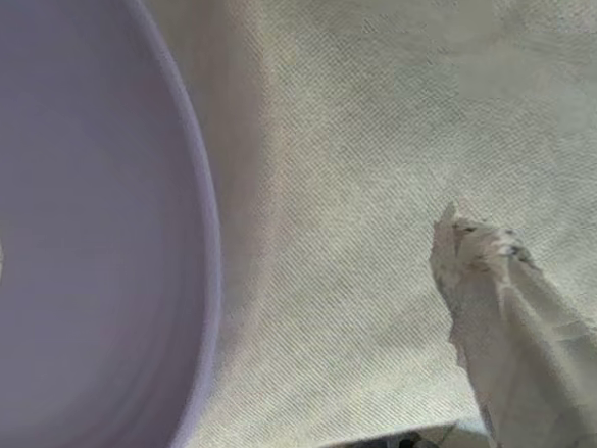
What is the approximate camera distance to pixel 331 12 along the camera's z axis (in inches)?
4.98

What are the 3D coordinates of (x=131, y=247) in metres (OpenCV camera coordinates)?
(-0.039, 0.006, 0.151)

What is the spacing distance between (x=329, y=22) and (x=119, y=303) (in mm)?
79

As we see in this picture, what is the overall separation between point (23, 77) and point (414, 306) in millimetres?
104

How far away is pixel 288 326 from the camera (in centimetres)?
14.6

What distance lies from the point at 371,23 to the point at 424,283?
5.6 cm

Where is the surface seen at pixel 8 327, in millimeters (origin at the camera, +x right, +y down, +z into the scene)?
(-79, 28, 167)

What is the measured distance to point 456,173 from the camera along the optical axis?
0.136 m

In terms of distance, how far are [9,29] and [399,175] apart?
94 millimetres

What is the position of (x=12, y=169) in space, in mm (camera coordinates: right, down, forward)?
(-71, -14, 157)

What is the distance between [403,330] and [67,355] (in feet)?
0.276

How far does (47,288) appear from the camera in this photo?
161 mm

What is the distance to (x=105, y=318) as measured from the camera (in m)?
0.158

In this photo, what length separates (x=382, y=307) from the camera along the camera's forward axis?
0.147 meters

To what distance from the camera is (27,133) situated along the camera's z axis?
153 mm

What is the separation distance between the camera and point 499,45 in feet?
0.401

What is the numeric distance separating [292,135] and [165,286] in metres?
0.046

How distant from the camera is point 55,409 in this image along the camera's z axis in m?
0.167
